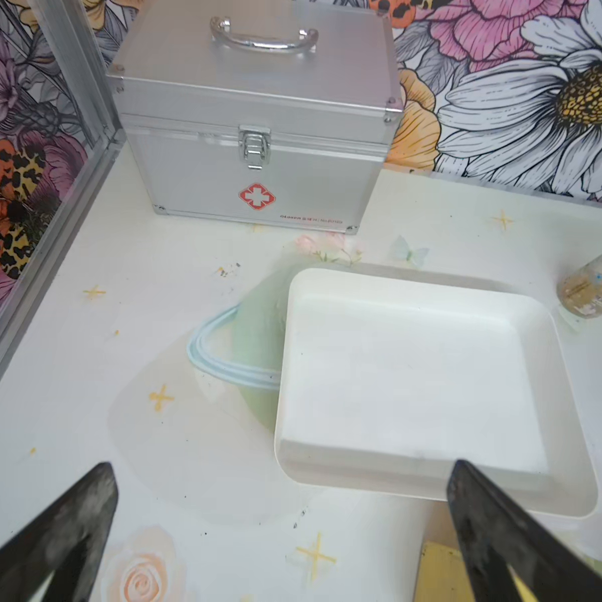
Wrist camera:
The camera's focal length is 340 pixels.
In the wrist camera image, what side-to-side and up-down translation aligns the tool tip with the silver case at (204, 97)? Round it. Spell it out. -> three inches left and four inches up
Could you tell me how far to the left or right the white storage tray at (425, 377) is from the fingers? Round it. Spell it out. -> six inches right
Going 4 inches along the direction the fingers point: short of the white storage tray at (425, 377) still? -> yep
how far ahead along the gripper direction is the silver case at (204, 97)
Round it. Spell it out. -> eleven inches
